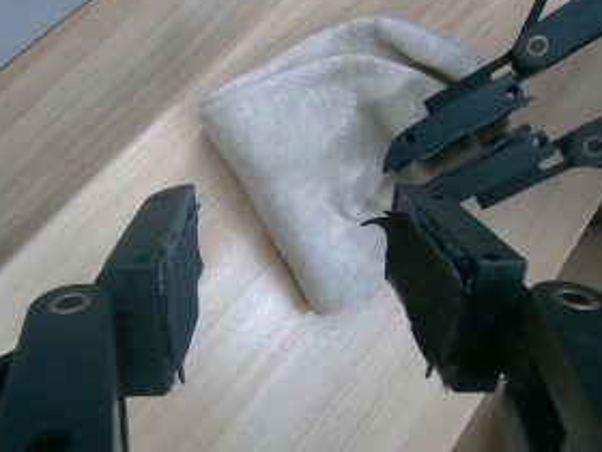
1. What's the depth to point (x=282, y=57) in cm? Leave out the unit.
15.5
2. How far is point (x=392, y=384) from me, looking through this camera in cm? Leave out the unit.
18.9
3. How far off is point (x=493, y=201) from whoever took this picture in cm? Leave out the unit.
13.3
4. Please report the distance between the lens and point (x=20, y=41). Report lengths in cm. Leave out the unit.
13.6
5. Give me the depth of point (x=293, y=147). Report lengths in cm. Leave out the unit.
15.7
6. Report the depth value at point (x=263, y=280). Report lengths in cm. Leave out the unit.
17.2
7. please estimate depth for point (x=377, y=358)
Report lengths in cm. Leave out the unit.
18.8
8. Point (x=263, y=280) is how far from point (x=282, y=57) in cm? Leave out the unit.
7.9
